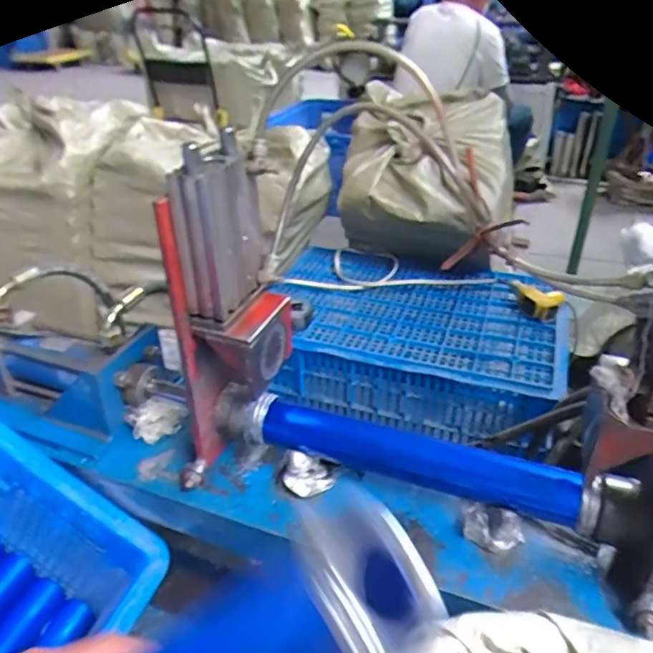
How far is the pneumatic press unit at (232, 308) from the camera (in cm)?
56.1
